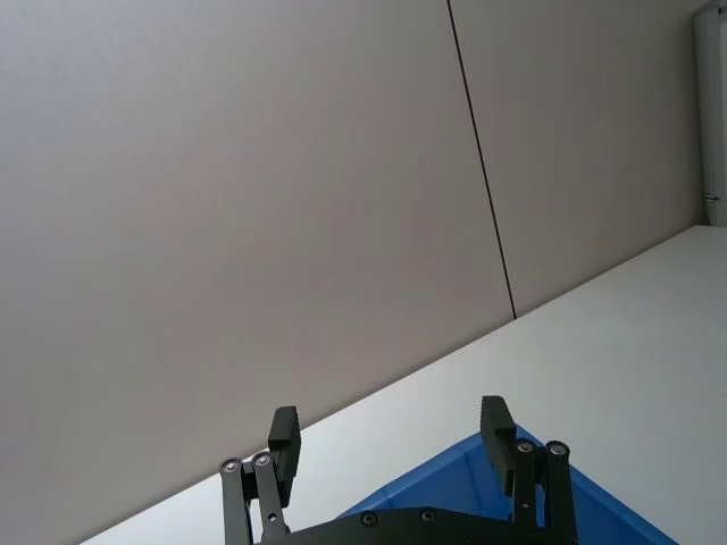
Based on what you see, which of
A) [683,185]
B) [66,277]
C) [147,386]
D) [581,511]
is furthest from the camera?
[683,185]

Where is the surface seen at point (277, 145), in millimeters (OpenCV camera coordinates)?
(-99, -136, 505)

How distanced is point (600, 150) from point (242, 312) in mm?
581

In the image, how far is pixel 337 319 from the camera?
0.570m

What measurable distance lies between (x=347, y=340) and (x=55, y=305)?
32.3cm

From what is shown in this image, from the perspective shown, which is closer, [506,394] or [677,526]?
[677,526]

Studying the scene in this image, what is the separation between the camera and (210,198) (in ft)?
1.598

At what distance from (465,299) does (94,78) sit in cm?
51.1

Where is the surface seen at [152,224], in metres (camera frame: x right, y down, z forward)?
(-0.224, -0.044, 0.468)

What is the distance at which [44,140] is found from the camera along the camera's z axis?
42.0 cm

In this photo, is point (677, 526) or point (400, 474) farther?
point (400, 474)

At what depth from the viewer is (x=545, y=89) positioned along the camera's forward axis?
0.628 metres

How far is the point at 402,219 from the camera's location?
1.908 ft

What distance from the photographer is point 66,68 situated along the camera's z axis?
418 millimetres

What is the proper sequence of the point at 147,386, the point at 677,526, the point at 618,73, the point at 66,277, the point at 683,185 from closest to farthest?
the point at 677,526 → the point at 66,277 → the point at 147,386 → the point at 618,73 → the point at 683,185

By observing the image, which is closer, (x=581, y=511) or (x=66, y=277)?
(x=581, y=511)

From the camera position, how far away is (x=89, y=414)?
47.4cm

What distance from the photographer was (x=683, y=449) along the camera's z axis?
0.393m

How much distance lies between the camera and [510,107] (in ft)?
2.012

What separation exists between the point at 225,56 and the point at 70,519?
0.528 m

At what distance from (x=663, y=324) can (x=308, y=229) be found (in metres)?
0.466

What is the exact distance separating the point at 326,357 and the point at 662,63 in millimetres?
691

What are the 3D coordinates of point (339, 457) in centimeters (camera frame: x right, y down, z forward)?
(-3.0, 21.6, 50.3)
